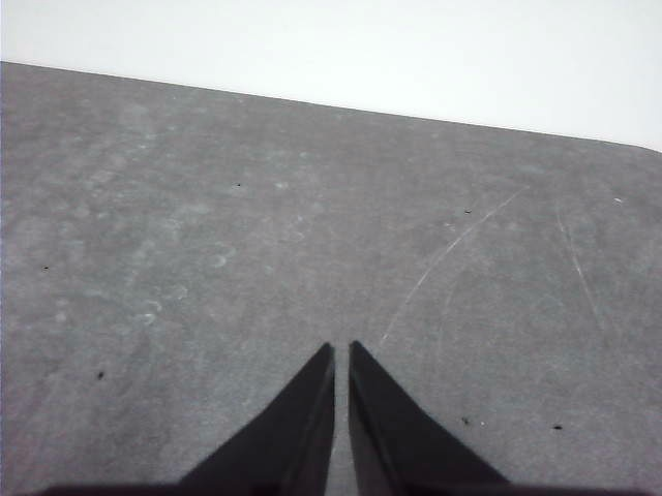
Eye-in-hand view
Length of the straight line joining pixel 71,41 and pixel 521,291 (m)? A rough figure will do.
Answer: 0.65 metres
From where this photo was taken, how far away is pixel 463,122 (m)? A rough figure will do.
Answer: 0.69 metres
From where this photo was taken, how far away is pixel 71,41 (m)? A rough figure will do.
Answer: 0.63 metres
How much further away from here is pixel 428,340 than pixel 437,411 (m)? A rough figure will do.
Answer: 0.04 metres
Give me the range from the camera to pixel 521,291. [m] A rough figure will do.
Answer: 0.37 metres
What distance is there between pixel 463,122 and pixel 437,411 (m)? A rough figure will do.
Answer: 0.53 metres
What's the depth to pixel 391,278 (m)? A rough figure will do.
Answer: 0.36 metres
